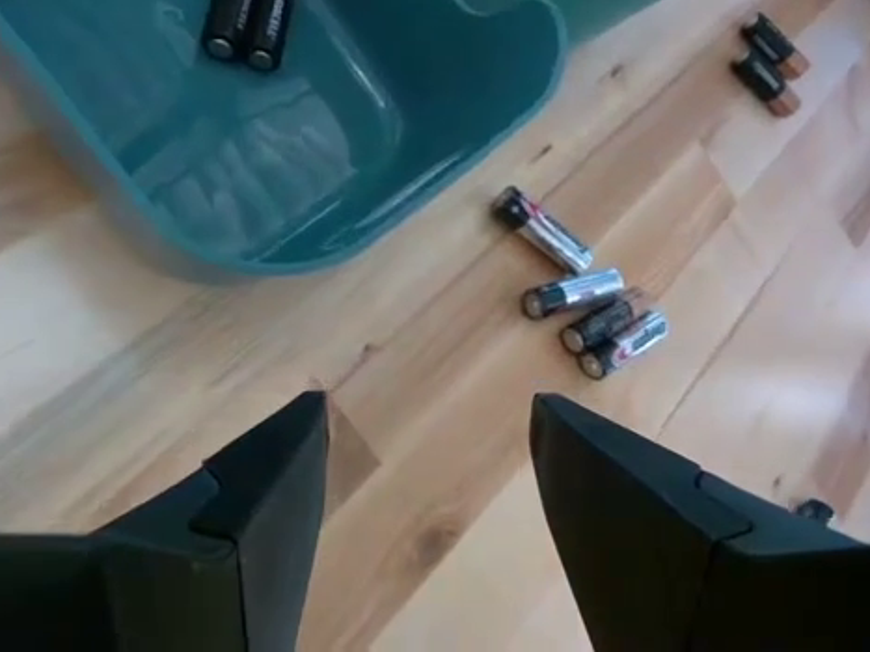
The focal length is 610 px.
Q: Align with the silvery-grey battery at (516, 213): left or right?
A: Right.
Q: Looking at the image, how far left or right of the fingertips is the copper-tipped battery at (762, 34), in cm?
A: 22.4 cm to the right.
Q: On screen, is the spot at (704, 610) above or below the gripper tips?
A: Below.
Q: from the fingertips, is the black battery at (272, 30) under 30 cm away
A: Yes.
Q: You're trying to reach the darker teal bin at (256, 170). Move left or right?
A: Left.
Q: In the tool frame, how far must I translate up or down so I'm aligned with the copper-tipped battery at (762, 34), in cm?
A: 9.7 cm up.
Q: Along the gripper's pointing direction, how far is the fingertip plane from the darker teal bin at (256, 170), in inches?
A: Approx. 4.8 in.
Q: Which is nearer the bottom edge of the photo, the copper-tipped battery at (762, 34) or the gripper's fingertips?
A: The gripper's fingertips.
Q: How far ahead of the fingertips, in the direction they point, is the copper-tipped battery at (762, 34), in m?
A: Approx. 0.306 m.
